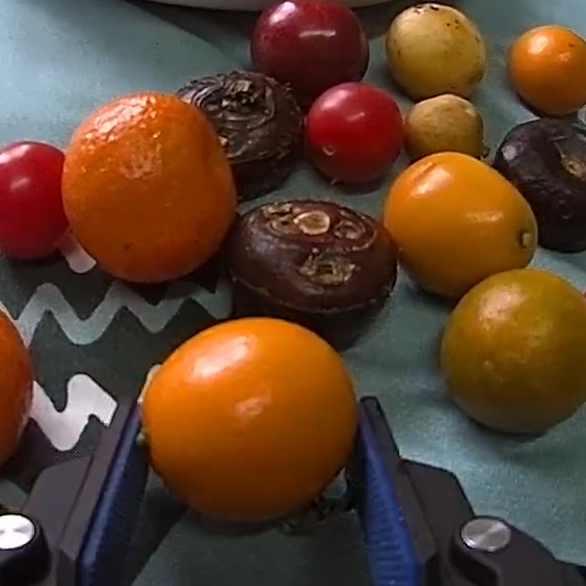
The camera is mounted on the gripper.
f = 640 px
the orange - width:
3.8 cm.
